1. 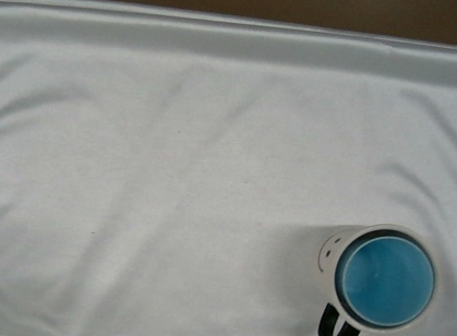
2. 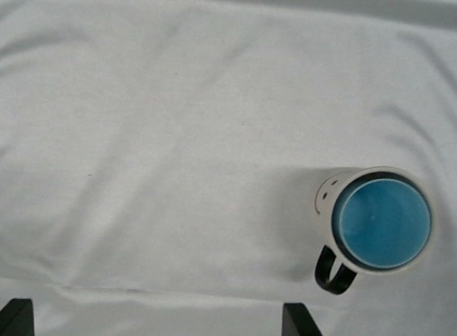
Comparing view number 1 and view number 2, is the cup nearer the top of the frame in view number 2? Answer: yes
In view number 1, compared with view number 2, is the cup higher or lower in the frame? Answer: lower
